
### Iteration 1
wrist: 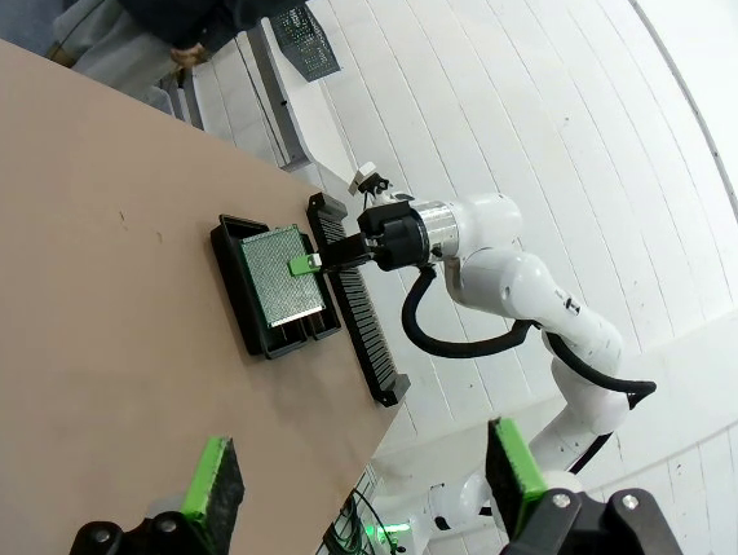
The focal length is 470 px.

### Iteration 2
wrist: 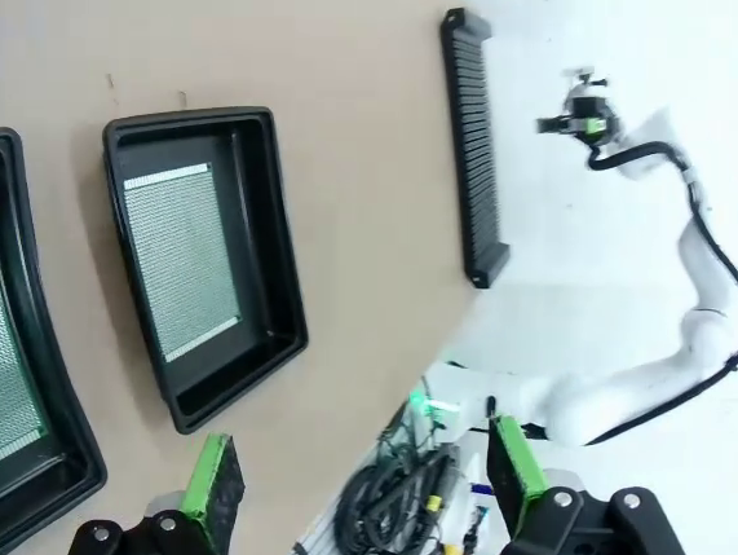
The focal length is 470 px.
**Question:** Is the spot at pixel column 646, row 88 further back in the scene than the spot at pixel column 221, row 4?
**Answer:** yes

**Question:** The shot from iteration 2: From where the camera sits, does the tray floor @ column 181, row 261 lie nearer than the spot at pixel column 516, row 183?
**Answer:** yes

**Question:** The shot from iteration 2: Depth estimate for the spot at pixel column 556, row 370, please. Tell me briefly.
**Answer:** 2.02 metres or so.

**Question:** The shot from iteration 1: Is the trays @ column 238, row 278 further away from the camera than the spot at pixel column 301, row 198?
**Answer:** no

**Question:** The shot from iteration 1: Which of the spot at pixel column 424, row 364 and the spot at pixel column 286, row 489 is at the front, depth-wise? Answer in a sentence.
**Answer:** It's the spot at pixel column 286, row 489.

